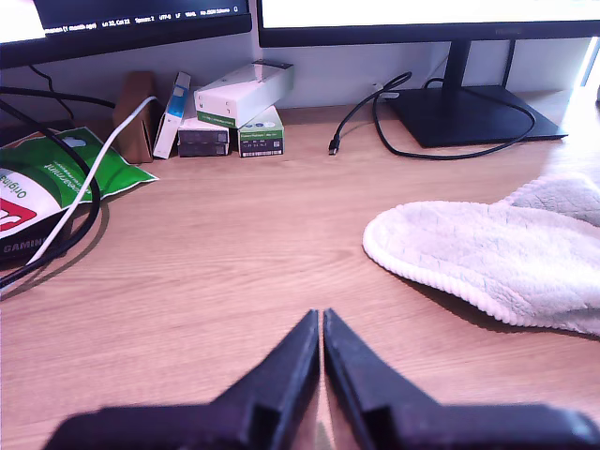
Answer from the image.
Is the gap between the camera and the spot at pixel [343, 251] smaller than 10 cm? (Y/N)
N
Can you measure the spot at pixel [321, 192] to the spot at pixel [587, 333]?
Around 23.8 cm
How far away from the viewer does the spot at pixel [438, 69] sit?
Around 60.8 cm
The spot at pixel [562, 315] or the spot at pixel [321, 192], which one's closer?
The spot at pixel [562, 315]
